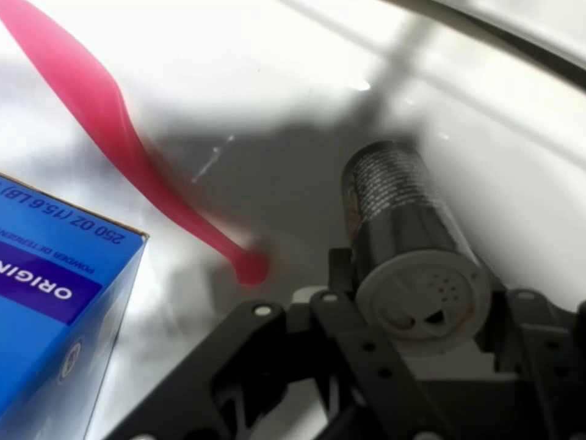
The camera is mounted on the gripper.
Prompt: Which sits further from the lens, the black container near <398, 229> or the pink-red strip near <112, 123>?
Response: The pink-red strip is farther.

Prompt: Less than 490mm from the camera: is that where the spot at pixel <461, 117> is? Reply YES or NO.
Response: YES

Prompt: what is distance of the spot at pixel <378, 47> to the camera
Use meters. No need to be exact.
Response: I'd say 0.20m.

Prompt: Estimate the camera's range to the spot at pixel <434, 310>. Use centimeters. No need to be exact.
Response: 13cm or so.

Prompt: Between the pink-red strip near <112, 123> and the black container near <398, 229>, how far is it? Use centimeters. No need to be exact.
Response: It comes to 15cm.

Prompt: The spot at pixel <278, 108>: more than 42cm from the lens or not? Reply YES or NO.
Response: NO

